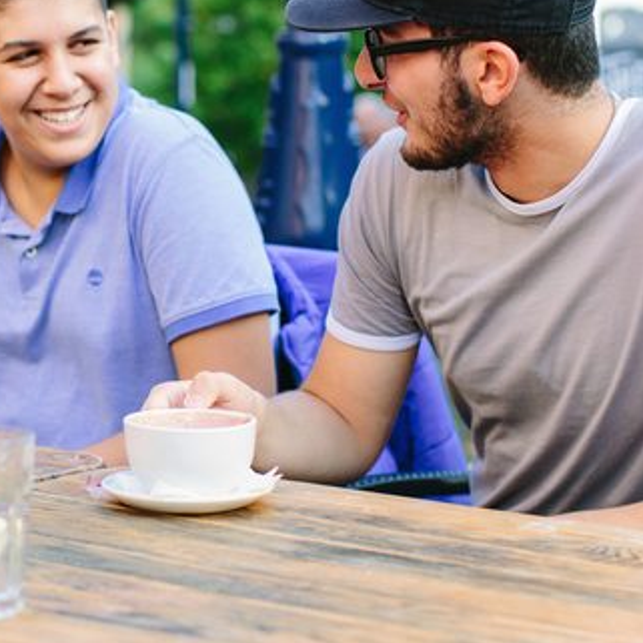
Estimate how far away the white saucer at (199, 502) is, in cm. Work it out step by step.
Endpoints: (95, 489), (275, 490)
Actual size ≈ 23.7 cm
Size in pixels = √((275 − 95)² + (490 − 489)²) = 180 px
Focal length ≈ 1810 px
Depth = focal length × actual size ÷ size in pixels = 1810 × 23.7 ÷ 180 = 238.3 cm
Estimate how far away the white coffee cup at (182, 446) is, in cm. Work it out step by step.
Endpoints: (124, 445), (254, 448)
Actual size ≈ 17.4 cm
Size in pixels = √((254 − 124)² + (448 − 445)²) = 130 px
Depth = focal length × actual size ÷ size in pixels = 1810 × 17.4 ÷ 130 = 242.3 cm
